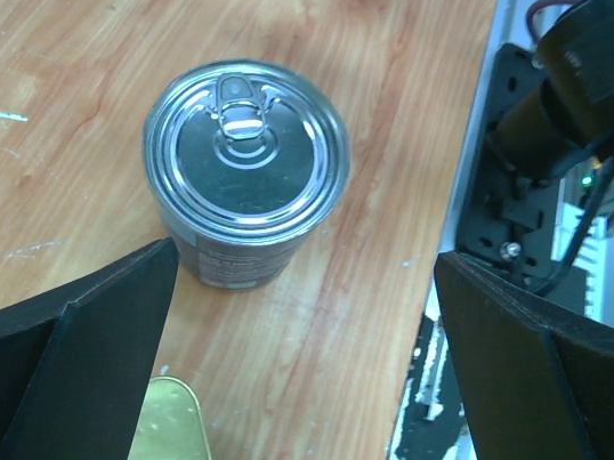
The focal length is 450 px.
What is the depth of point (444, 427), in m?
0.268
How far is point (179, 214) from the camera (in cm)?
17.3
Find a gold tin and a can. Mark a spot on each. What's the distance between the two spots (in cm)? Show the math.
Gold tin: at (169, 430), depth ≈ 19.6 cm
Can: at (245, 168), depth ≈ 18.3 cm
Difference across the image ≈ 12.1 cm
Depth difference = 19.6 - 18.3 = 1.3 cm
Total distance = √(difference across the image² + depth difference²) = √(12.1² + 1.3²) = 12.2 cm
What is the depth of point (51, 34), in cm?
30.3
